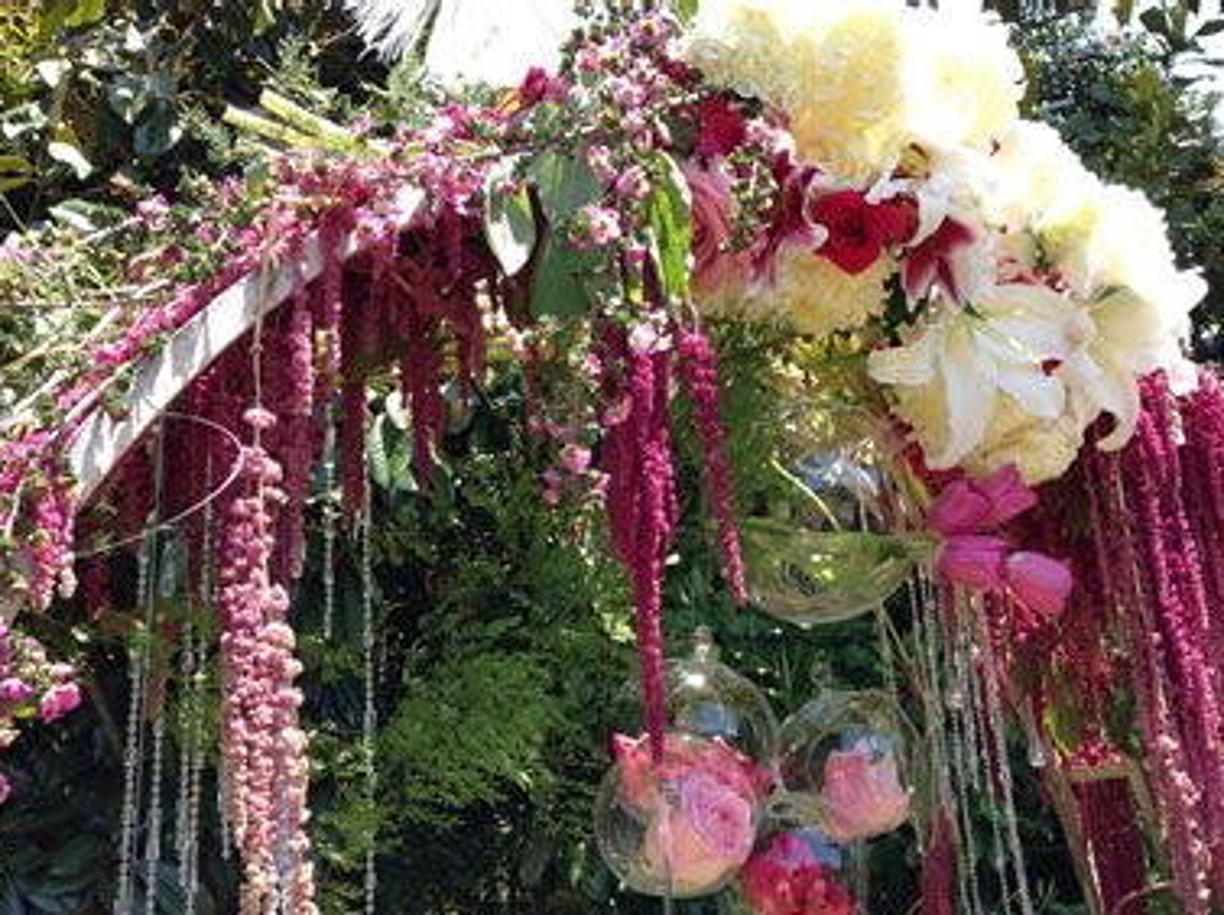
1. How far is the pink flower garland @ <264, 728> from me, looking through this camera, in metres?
I'd estimate 1.638 m.
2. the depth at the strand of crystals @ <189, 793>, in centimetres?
The strand of crystals @ <189, 793> sits about 191.9 cm away.
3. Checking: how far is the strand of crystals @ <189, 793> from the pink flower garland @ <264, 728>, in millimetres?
~310 mm
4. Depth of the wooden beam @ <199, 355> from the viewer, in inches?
Roughly 67.9 in.
